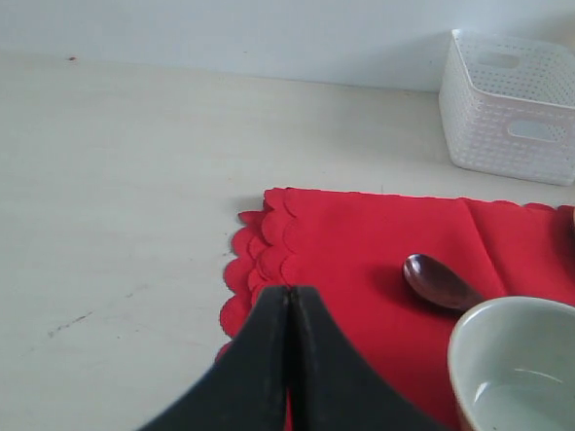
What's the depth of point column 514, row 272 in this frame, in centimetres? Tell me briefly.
38.7 cm.
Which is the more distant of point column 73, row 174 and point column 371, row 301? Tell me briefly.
Point column 73, row 174.
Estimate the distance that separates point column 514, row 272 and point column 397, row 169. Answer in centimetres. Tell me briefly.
Roughly 16.5 cm in a straight line.
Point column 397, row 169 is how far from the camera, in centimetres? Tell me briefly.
Point column 397, row 169 sits about 50.6 cm away.
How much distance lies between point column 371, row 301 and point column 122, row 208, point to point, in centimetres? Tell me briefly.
I get 22.1 cm.
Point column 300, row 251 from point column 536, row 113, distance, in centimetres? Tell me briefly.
Looks like 25.4 cm.
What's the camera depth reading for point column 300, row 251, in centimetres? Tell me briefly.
38.0 cm.
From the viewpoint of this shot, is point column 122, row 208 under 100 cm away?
yes
